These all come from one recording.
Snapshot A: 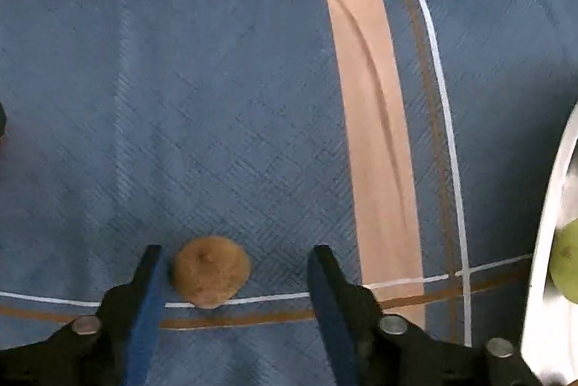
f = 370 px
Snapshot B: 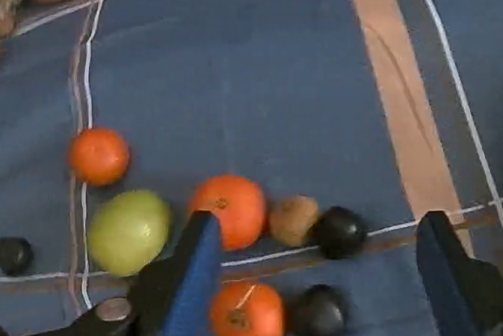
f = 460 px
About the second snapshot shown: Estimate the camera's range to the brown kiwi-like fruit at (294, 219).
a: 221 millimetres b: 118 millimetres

a

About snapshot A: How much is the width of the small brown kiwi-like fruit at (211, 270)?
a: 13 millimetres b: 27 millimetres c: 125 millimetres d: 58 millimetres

b

